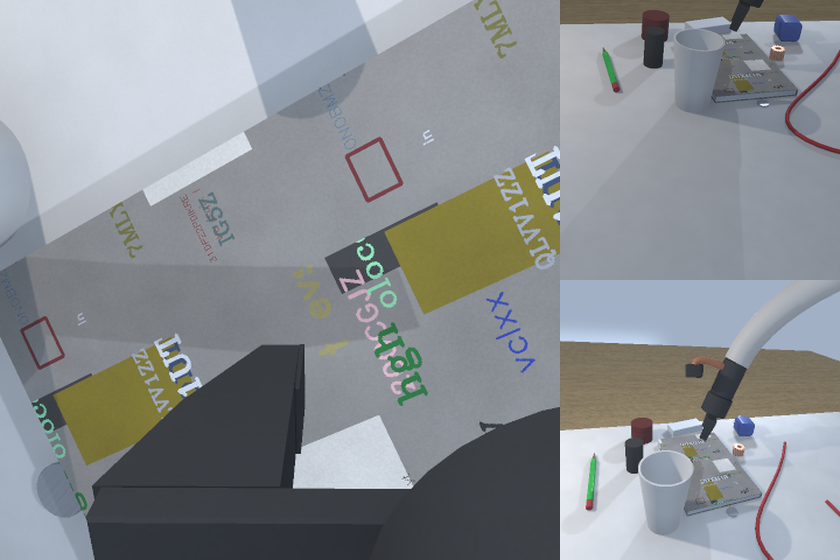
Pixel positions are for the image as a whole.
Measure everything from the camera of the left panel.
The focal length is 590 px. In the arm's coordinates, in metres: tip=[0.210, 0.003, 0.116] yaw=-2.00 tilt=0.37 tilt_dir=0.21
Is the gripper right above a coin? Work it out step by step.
Coin: at (56, 492)
Where the gripper would land: (486, 332)
Error right in the picture ≈ -0.151 m
Error up in the picture ≈ -0.069 m
Picture right, in the arm's axes = (cos(yaw), sin(yaw)) = (cos(-2.00), sin(-2.00)) = (-0.416, -0.909)
Picture up, in the arm's axes = (-sin(yaw), cos(yaw)) = (0.909, -0.416)
Move = error right · picture right + error up · picture up = -0.151 · (-0.416, -0.909) + (-0.069) · (0.909, -0.416) = (0.000, 0.166) m
Goal = tip + move = (0.210, 0.003) + (0.000, 0.166) = (0.210, 0.169) m
Length of the move = √(0.000² + 0.166²) = 0.166 m
Lined up (within 0.02 m)? 0.166 ≥ 0.02, so no
